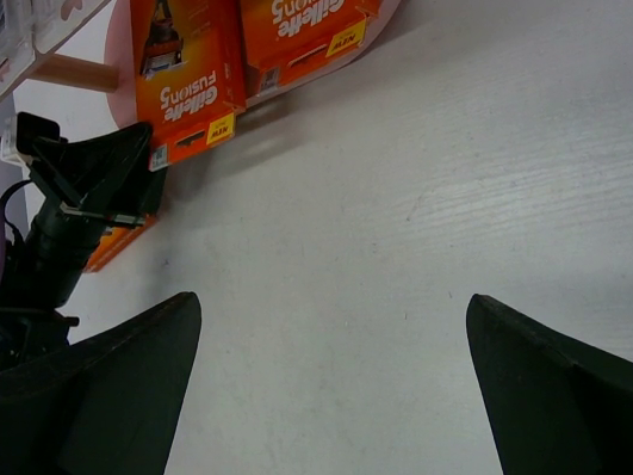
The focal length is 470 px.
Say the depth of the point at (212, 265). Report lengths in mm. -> About 471 mm
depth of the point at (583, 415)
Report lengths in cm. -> About 7.6 cm
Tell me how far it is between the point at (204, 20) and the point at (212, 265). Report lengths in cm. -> About 22.5 cm
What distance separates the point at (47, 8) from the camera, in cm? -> About 22.7 cm
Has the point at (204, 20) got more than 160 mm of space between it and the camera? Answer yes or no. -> Yes
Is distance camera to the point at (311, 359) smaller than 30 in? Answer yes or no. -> Yes
